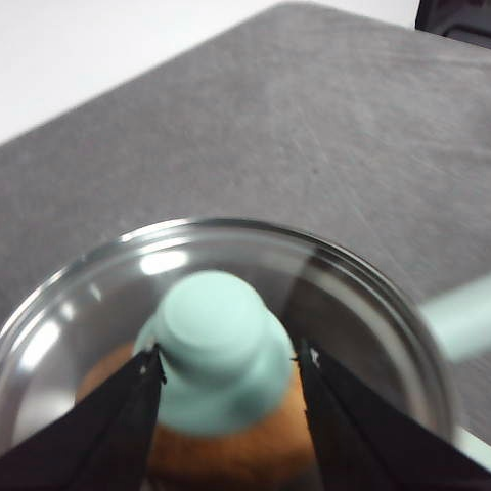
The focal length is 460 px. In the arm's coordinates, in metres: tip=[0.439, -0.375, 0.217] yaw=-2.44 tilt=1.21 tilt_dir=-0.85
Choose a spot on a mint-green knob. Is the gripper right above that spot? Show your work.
Mint-green knob: pixel (219, 339)
Spot straight below the gripper: (235, 357)
Error right in the image ≈ -0.003 m
Error up in the image ≈ 0.003 m
Image right, in the arm's axes = (cos(yaw), sin(yaw)) = (cos(-2.44), sin(-2.44)) = (-0.764, -0.645)
Image up, in the arm's axes = (-sin(yaw), cos(yaw)) = (0.645, -0.764)
Move = error right * image right + error up * image up = -0.003 * (-0.764, -0.645) + 0.003 * (0.645, -0.764) = (0.004, 0.000) m
Target = tip + move = (0.439, -0.375) + (0.004, 0.000) = (0.443, -0.375) m
Length of the move = sqrt(0.004^2 + 0.000^2) = 0.004 m
Lined up (within 0.02 m)? 0.004 < 0.02, so yes
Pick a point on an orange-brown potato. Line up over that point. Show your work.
Orange-brown potato: pixel (234, 450)
Spot straight below the gripper: (235, 357)
Error right in the image ≈ -0.003 m
Error up in the image ≈ -0.009 m
Image right, in the arm's axes = (cos(yaw), sin(yaw)) = (cos(-2.44), sin(-2.44)) = (-0.764, -0.645)
Image up, in the arm's axes = (-sin(yaw), cos(yaw)) = (0.645, -0.764)
Move = error right * image right + error up * image up = -0.003 * (-0.764, -0.645) + (-0.009) * (0.645, -0.764) = (-0.004, 0.009) m
Target = tip + move = (0.439, -0.375) + (-0.004, 0.009) = (0.435, -0.366) m
Length of the move = sqrt((-0.004)^2 + 0.009^2) = 0.010 m
Already lined up (within 0.02 m)? 0.010 < 0.02, so yes
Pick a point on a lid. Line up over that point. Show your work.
Lid: pixel (102, 297)
Spot straight below the gripper: (235, 357)
Error right in the image ≈ -0.058 m
Error up in the image ≈ 0.061 m
Image right, in the arm's axes = (cos(yaw), sin(yaw)) = (cos(-2.44), sin(-2.44)) = (-0.764, -0.645)
Image up, in the arm's axes = (-sin(yaw), cos(yaw)) = (0.645, -0.764)
Move = error right * image right + error up * image up = -0.058 * (-0.764, -0.645) + 0.061 * (0.645, -0.764) = (0.084, -0.009) m
Target = tip + move = (0.439, -0.375) + (0.084, -0.009) = (0.523, -0.384) m
Length of the move = sqrt(0.084^2 + (-0.009)^2) = 0.084 m
Already lined up (within 0.02 m)? 0.084 >= 0.02, so no
